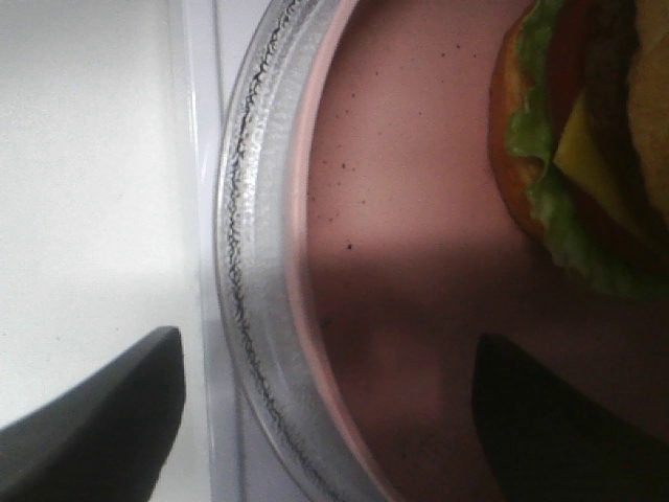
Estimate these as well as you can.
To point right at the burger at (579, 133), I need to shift 7.0 cm right and 4.9 cm up.
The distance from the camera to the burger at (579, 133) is 15.7 cm.
